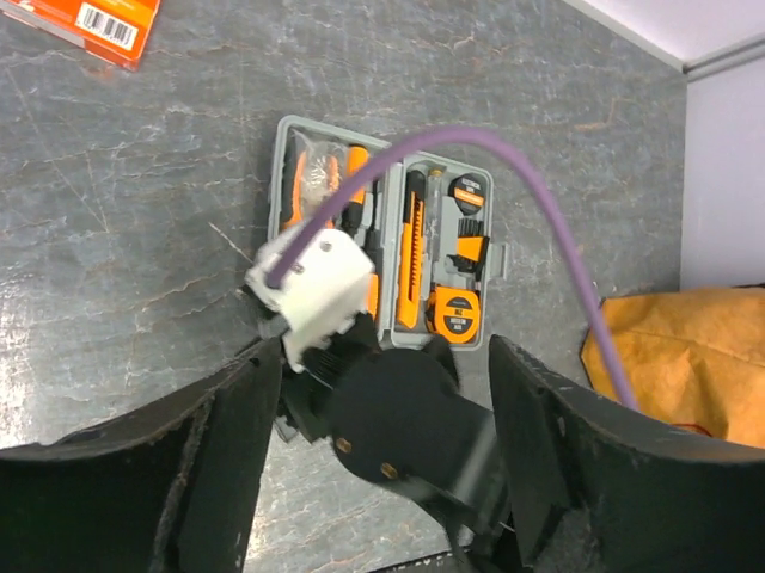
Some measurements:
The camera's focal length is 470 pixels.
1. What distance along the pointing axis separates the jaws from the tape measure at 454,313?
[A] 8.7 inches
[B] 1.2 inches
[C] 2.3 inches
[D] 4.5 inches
A
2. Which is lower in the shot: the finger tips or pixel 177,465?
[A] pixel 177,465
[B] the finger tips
A
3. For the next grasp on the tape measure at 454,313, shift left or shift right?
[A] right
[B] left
A
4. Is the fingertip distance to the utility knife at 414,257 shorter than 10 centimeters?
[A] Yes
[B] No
B
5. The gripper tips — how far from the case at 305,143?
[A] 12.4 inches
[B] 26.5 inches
A
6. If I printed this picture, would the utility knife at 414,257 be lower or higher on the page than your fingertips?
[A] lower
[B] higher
B
